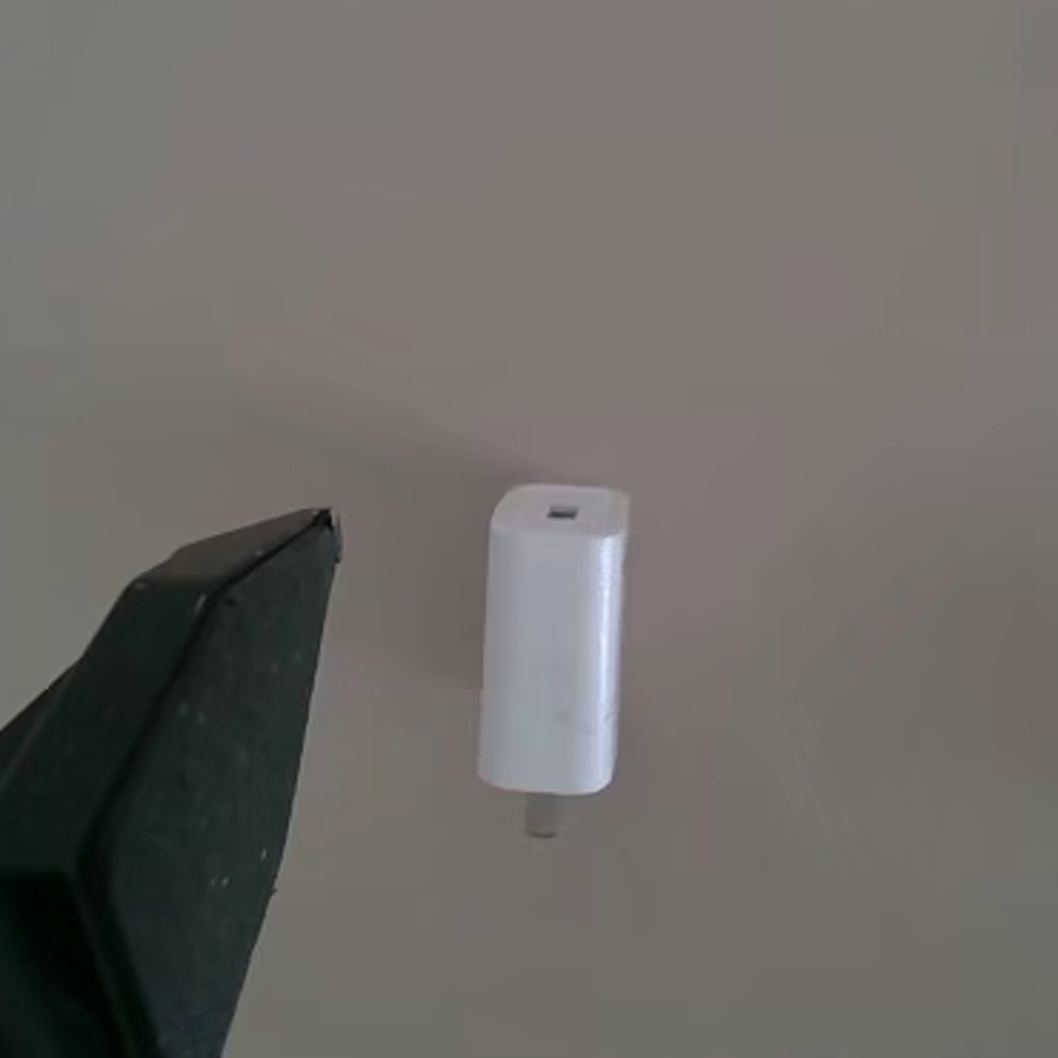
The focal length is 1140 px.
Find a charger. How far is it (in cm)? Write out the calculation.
Location: (556, 676)
Edge pixels: (484, 657), (619, 664)
Apparent size = √((619 − 484)² + (664 − 657)²) = 135 px
Actual size ≈ 2.2 cm
Depth = focal length × actual size / apparent size = 1140 × 2.2 / 135 = 18.6 cm
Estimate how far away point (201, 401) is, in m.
0.217
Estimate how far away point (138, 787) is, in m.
0.063
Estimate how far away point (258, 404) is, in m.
0.216
